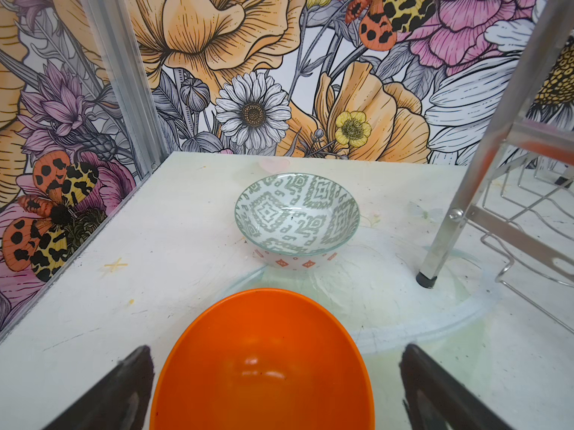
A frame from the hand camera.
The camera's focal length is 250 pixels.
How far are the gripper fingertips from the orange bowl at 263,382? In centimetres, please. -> ~9.2 cm
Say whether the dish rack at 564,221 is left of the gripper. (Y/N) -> N
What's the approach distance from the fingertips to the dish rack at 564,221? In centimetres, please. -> ~21.0 cm
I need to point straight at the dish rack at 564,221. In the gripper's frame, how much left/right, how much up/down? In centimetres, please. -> right: 35.5 cm; down: 5.6 cm
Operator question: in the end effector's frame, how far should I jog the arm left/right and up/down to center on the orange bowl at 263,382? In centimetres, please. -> left: 0.8 cm; down: 8.1 cm
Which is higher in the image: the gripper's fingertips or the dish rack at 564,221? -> the dish rack at 564,221
